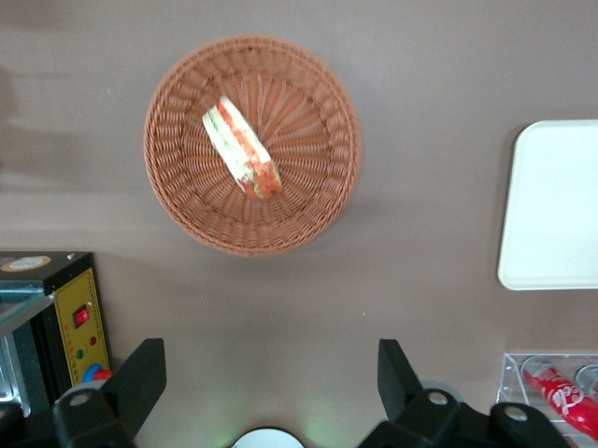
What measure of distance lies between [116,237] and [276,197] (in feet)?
0.883

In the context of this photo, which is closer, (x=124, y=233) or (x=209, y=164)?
(x=209, y=164)

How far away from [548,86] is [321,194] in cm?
35.7

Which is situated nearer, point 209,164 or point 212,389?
point 209,164

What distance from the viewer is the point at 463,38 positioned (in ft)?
1.630

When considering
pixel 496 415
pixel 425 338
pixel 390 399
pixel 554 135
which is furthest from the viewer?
pixel 425 338

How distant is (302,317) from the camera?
0.618m

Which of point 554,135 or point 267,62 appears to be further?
point 554,135

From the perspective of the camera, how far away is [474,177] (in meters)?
0.549

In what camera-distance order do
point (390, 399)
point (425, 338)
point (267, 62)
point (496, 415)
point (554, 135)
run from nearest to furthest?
point (496, 415) < point (390, 399) < point (267, 62) < point (554, 135) < point (425, 338)

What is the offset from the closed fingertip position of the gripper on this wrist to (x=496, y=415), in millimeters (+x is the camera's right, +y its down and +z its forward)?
(64, -3, -68)

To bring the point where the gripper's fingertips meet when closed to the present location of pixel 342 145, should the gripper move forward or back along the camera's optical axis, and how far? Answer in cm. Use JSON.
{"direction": "forward", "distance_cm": 34.3}

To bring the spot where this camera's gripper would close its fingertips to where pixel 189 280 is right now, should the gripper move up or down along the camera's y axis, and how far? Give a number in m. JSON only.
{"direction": "down", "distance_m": 0.033}

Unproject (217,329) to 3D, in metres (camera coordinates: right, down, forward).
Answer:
(-0.146, 0.173, 0.625)

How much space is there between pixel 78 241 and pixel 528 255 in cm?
72.8

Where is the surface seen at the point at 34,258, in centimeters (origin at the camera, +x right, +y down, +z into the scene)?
(-41.1, 4.5, 55.3)

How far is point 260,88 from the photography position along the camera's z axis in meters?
0.509

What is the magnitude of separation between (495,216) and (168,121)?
1.669ft

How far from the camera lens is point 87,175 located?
0.555 meters

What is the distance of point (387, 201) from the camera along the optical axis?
561mm

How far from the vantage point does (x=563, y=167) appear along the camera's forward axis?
54.1 centimetres

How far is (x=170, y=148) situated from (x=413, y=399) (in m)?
0.493

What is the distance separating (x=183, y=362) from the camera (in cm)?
64.5

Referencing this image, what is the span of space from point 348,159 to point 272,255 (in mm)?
199

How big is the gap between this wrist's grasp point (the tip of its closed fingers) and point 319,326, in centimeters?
47.4

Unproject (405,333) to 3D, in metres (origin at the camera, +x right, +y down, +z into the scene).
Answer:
(0.179, 0.181, 0.624)

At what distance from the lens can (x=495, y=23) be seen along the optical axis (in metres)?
0.491
